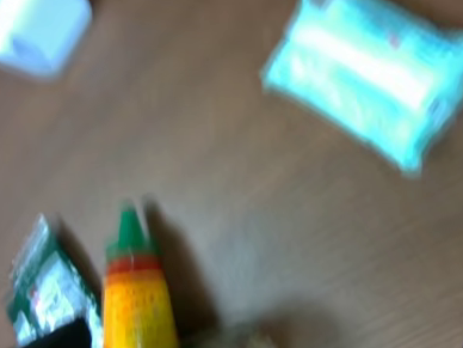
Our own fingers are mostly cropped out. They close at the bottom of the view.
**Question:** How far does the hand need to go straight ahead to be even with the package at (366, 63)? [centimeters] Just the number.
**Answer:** 15.0

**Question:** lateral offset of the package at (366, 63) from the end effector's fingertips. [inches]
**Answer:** right 1.9

